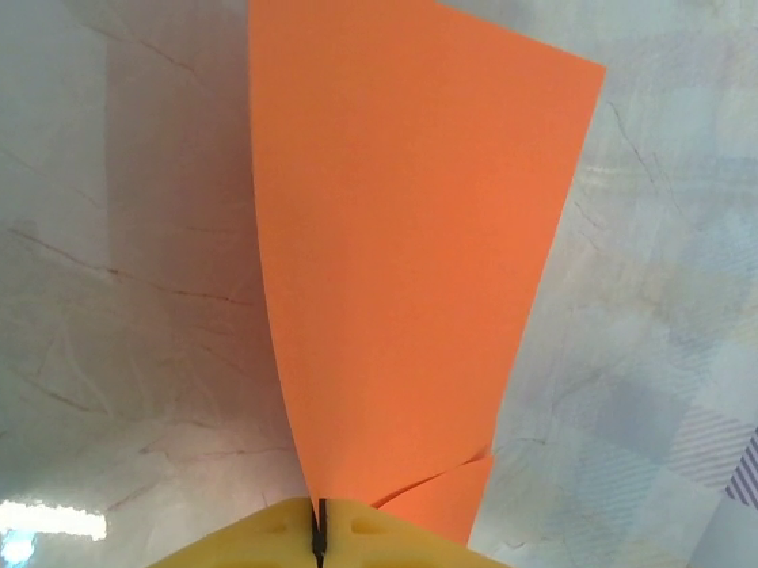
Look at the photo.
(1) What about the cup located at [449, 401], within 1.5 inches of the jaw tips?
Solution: No cup in this image
